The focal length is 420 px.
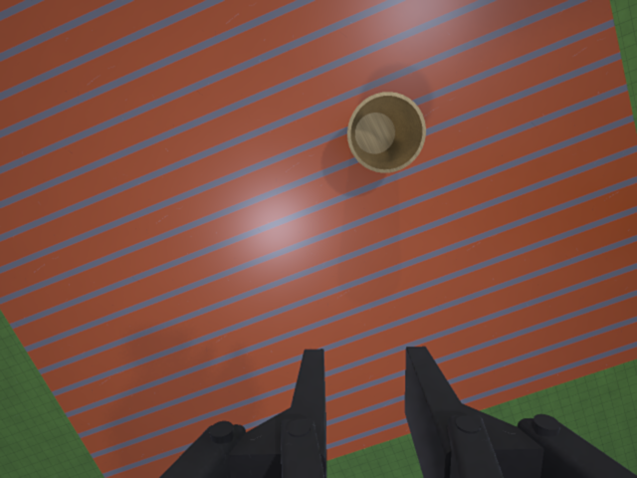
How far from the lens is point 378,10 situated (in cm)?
42.7

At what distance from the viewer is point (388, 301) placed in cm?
50.4

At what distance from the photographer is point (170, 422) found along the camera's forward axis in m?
0.545

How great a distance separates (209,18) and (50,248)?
1.038 feet

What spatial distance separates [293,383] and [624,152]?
18.40 inches

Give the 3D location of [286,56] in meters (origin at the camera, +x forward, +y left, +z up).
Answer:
(0.437, 0.034, 0.191)

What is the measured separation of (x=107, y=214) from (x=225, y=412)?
0.940 ft

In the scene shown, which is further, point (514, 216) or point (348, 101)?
point (514, 216)

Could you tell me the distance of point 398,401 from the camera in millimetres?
537

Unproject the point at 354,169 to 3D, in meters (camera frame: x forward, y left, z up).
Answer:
(0.466, -0.040, 0.077)

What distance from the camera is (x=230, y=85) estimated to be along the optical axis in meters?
0.444

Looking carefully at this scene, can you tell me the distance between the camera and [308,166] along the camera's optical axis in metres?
0.465

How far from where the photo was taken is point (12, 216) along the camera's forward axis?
0.479 meters

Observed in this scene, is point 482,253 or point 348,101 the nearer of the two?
point 348,101

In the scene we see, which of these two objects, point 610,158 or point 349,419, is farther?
point 349,419

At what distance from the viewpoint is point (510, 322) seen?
0.510 metres

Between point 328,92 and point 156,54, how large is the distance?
0.603 feet
